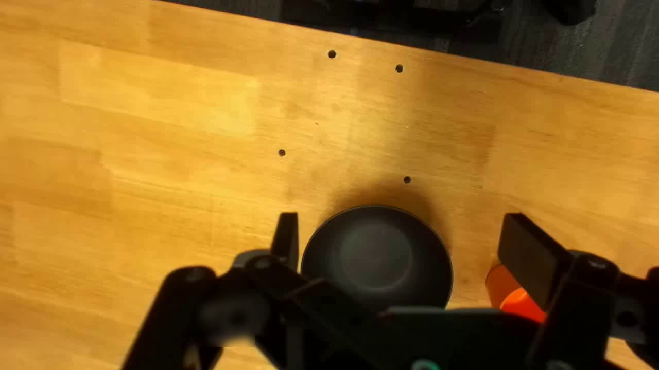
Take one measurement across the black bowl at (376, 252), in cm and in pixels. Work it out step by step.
Real size ~ 16.3 cm
Opposite edges: (320, 226), (450, 290)
Apparent size = sqrt((450 - 320)**2 + (290 - 226)**2) = 145 px
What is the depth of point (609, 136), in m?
0.423
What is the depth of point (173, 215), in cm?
51.6
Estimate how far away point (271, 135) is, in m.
0.474
